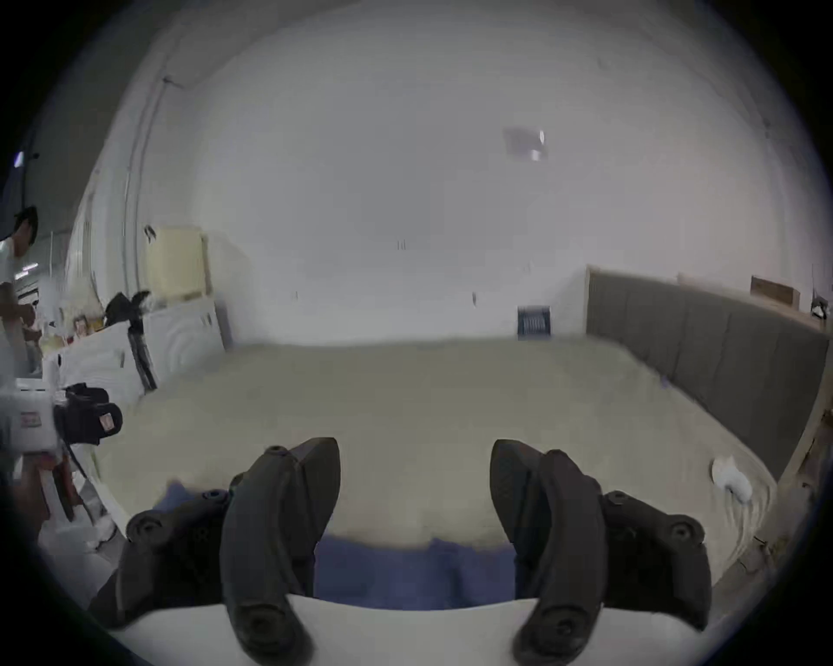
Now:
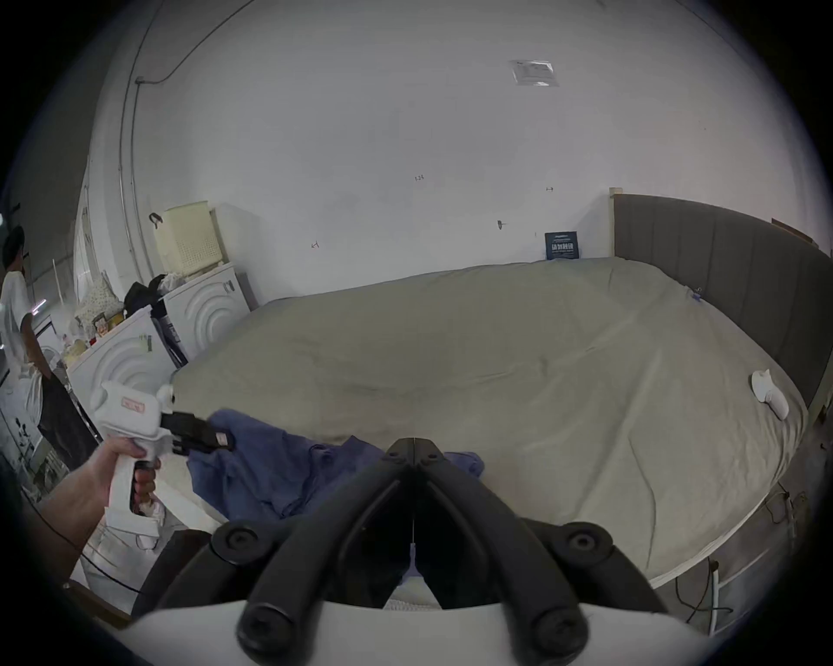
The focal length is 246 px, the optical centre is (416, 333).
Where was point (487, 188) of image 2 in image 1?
[466, 261]
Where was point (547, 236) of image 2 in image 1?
[520, 310]
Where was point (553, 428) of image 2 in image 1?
[483, 524]
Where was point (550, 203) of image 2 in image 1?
[526, 278]
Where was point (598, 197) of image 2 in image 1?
[575, 273]
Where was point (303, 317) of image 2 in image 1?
[271, 368]
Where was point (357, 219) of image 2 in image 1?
[337, 277]
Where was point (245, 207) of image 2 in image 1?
[235, 242]
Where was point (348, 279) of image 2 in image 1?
[322, 334]
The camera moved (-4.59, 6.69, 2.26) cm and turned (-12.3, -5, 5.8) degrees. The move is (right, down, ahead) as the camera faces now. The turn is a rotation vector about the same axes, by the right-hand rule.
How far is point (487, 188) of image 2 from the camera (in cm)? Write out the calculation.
Match in image 1: (466, 261)
Lens distortion: too large to triangulate
Depth by eye ~ 98.7 cm
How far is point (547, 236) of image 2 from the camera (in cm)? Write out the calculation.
Match in image 1: (520, 310)
Lens distortion: too large to triangulate
Depth by eye ~ 103.9 cm
